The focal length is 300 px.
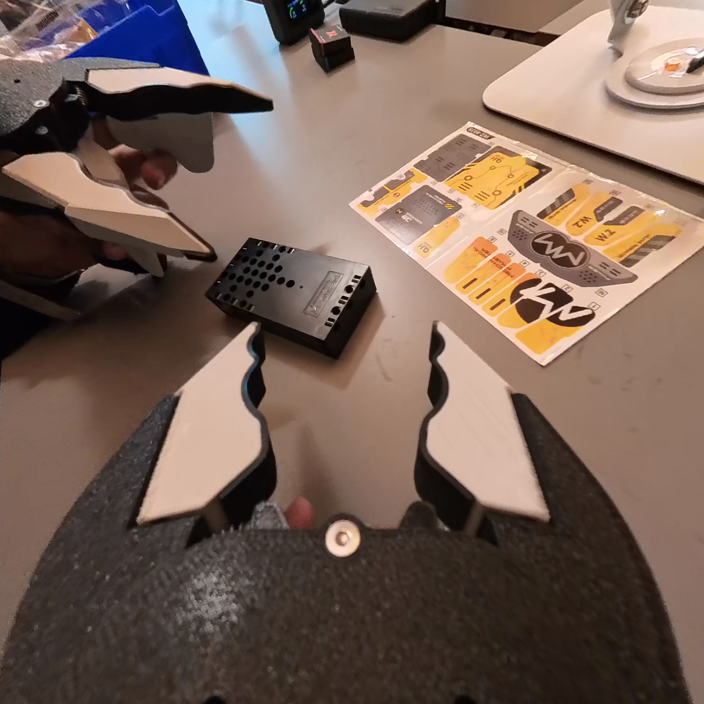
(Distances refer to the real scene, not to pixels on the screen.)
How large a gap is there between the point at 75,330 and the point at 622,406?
0.398 metres

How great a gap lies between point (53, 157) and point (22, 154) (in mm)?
28

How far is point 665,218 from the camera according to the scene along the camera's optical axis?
0.171m

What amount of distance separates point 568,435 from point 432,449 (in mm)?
103

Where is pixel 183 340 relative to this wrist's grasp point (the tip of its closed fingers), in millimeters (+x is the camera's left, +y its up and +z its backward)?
(129, -6, -73)

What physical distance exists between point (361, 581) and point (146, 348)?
0.250 m

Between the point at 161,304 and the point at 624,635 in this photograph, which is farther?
the point at 161,304

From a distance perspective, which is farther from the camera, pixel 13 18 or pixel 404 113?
pixel 13 18

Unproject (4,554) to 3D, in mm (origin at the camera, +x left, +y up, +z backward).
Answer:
(215, -125, -182)

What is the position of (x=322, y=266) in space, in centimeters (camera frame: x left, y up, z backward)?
(1.9, 5.5, -19.0)

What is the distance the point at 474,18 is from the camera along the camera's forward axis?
339 millimetres

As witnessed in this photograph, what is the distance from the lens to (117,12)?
0.414 metres

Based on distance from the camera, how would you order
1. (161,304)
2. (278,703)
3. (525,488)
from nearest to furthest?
(278,703) < (525,488) < (161,304)

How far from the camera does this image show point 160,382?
213 mm

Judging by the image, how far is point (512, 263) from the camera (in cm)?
18.4

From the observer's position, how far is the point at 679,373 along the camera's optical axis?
5.37 inches

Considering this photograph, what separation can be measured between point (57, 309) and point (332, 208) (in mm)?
254

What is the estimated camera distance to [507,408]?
0.085 m

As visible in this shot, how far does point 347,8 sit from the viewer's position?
1.263 ft

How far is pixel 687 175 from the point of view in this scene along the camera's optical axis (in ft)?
0.577

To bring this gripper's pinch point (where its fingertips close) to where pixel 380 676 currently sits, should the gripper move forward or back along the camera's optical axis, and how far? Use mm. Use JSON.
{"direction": "back", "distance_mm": 114}

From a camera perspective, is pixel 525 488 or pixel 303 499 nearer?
pixel 525 488

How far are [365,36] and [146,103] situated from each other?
0.364 metres

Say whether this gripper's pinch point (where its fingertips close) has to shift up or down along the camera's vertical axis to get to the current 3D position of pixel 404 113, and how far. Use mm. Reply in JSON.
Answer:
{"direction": "up", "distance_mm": 218}

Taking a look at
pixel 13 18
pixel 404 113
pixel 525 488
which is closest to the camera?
pixel 525 488

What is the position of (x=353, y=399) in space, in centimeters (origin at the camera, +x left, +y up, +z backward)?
(-0.1, -2.7, -17.1)

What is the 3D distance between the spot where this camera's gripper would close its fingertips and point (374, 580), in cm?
11.7
